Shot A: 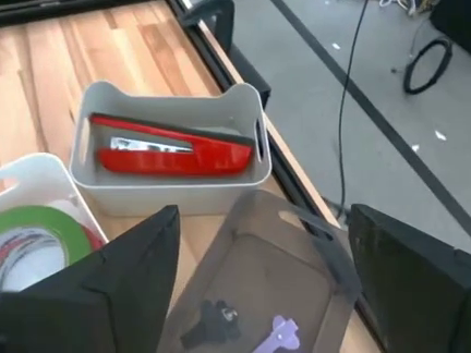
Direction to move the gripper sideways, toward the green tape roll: left.
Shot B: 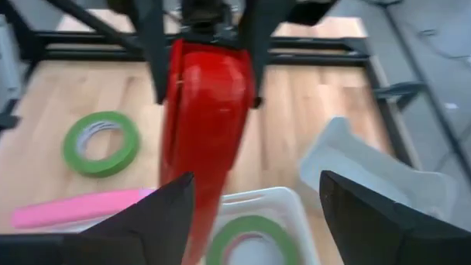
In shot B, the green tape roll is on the left.
